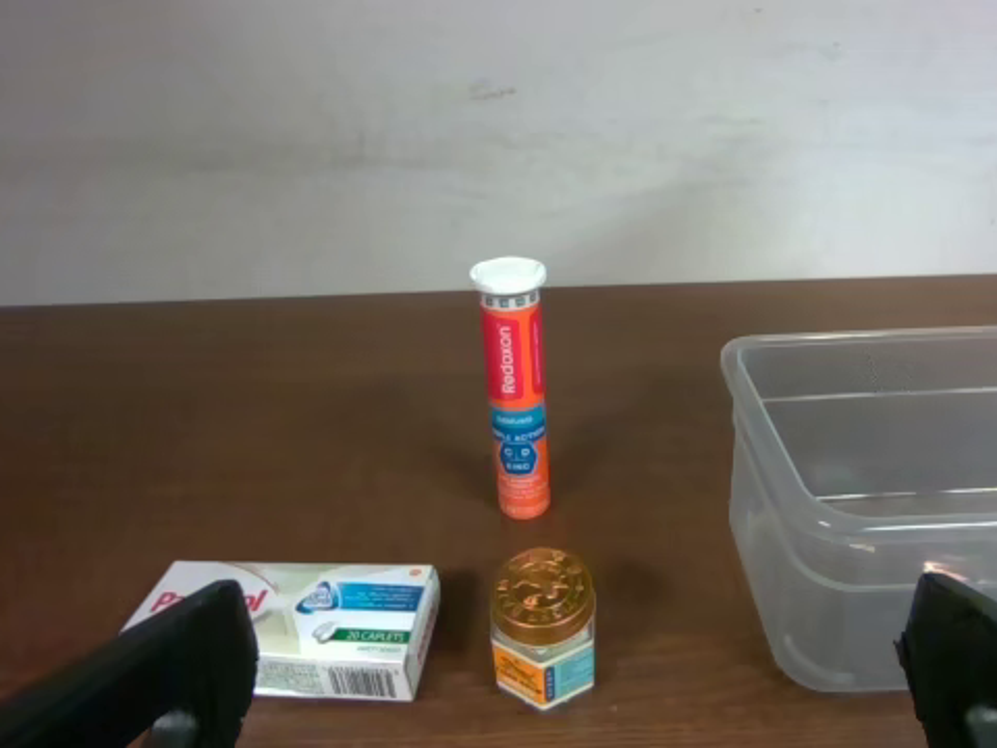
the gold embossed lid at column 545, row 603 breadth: 4 cm
